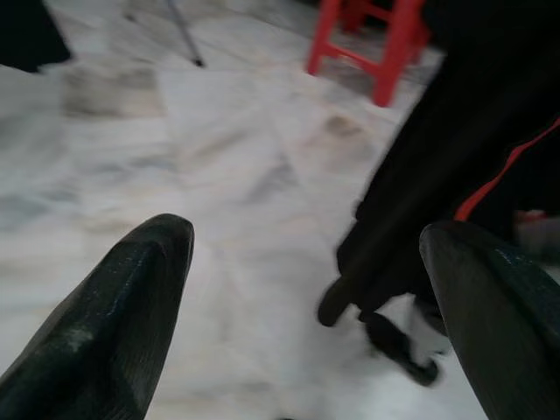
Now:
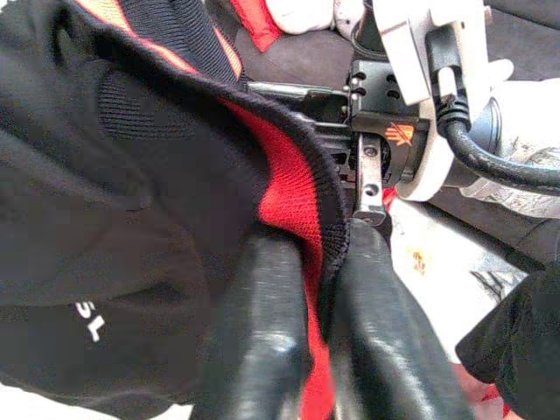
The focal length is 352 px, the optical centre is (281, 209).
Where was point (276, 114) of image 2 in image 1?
moved
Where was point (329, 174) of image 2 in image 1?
moved
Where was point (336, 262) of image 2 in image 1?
moved
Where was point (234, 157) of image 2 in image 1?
moved
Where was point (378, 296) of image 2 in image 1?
moved
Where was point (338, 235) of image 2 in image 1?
moved
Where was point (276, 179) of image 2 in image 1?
moved
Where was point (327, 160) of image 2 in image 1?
moved
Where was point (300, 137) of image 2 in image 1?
moved
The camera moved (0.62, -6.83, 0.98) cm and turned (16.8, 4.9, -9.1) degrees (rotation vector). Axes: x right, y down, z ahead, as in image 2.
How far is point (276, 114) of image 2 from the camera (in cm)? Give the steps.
Same point in image 1: it moved, so can't triangulate
Depth by eye ≈ 6.7 cm
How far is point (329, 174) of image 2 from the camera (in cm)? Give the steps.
Same point in image 1: it moved, so can't triangulate
Depth by eye ≈ 6.6 cm
